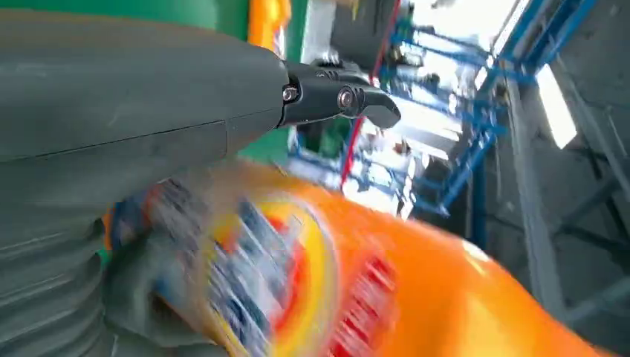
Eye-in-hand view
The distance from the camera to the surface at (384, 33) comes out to 91.9 centimeters.
